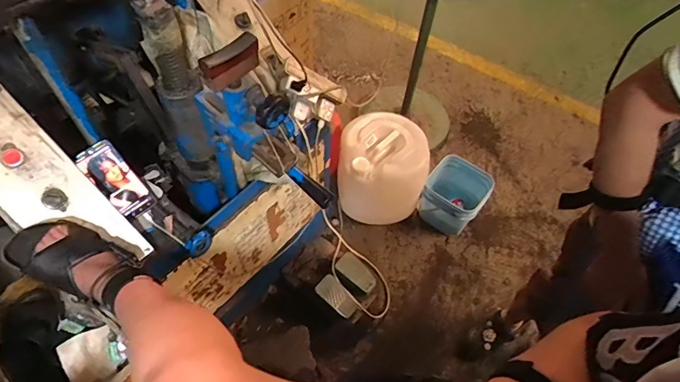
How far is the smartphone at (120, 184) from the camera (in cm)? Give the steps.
Edge pixels: (88, 147), (143, 212)
Physical size across the view ~ 16.9 cm
Size in pixels = sqrt((143 - 88)**2 + (212 - 147)**2) = 85 px
Focal length ~ 420 px
Distance = focal length * physical size / size in pixels = 420 * 16.9 / 85 = 83.5 cm
